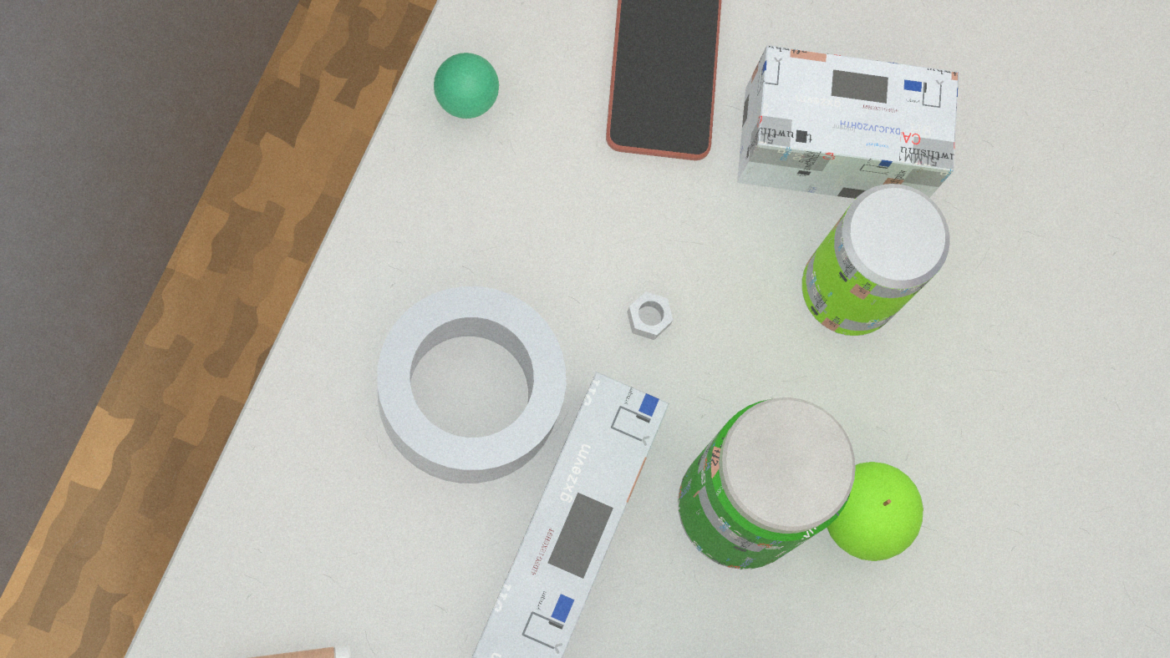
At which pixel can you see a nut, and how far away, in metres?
(656,304), 1.200 metres

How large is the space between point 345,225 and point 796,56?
1.016 feet

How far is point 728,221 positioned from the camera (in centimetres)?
123.0

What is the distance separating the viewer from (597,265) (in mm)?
1213

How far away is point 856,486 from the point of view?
1140 millimetres

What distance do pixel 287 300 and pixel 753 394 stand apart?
2.971 feet

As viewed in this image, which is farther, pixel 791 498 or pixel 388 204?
pixel 388 204

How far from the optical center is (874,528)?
113.2cm

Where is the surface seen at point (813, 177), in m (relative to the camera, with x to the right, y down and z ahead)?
(0.149, -0.099, 1.211)

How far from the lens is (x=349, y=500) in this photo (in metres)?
1.16

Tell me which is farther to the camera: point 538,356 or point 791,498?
point 538,356

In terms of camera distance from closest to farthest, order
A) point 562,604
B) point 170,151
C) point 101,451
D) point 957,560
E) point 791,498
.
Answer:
point 791,498
point 562,604
point 957,560
point 170,151
point 101,451

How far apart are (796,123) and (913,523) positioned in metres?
0.26

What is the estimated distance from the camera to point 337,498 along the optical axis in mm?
1157

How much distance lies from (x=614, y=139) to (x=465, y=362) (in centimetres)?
18.0

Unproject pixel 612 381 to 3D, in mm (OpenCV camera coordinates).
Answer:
(17, 32, 1149)

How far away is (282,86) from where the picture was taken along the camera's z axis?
2.06 m

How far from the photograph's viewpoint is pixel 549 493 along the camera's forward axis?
112.7 centimetres
